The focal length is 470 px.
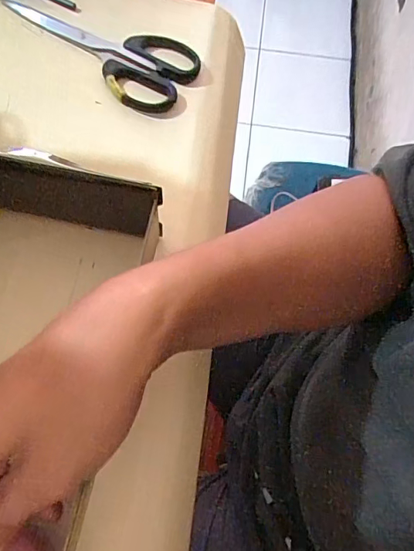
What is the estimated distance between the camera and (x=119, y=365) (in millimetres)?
193

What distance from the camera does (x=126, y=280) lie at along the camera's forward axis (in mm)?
211

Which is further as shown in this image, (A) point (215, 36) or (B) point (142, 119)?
(A) point (215, 36)

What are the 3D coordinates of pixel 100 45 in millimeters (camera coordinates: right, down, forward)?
(-94, -199, 404)

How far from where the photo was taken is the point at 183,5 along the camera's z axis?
0.436 m

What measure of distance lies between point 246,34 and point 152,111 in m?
1.970

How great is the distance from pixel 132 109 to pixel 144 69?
40 millimetres

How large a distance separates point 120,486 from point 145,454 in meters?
0.026

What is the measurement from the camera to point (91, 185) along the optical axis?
29.0cm

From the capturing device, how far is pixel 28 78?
15.43 inches

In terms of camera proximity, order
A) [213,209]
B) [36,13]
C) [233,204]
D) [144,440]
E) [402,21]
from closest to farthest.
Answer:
1. [144,440]
2. [213,209]
3. [36,13]
4. [233,204]
5. [402,21]

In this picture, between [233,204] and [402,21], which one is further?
[402,21]

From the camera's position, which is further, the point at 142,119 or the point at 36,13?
the point at 36,13

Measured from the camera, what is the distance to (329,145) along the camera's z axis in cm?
149.3

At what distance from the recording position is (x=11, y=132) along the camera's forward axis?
14.49 inches

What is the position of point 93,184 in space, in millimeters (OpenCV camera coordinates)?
(-72, -57, 289)

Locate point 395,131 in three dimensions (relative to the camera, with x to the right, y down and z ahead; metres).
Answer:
(0.426, -0.329, 1.125)

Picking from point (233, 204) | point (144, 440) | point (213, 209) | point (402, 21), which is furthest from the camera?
point (402, 21)

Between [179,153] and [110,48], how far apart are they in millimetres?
123

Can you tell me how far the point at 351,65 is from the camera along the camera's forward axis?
1643 mm

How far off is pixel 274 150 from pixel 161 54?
3.759 feet

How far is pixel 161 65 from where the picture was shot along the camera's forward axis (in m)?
0.397

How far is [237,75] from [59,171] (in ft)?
0.751
